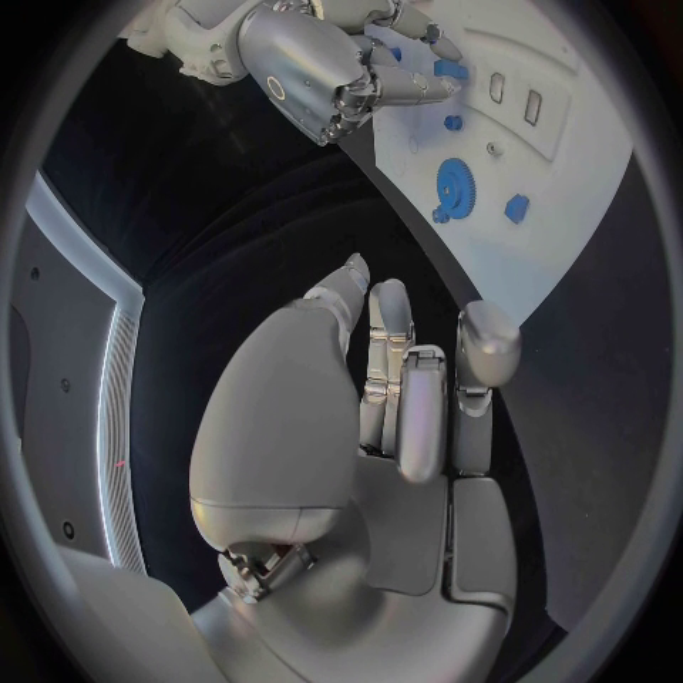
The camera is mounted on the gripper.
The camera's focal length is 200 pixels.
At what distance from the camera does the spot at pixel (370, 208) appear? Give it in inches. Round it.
28 inches
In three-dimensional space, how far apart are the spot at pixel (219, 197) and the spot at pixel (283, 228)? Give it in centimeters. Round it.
61 centimeters
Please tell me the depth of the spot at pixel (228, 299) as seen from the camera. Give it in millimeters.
727 millimeters
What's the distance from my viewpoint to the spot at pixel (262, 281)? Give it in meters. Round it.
0.70 meters
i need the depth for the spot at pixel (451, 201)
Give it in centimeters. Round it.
19 centimeters
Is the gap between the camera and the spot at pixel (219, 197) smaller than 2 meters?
yep
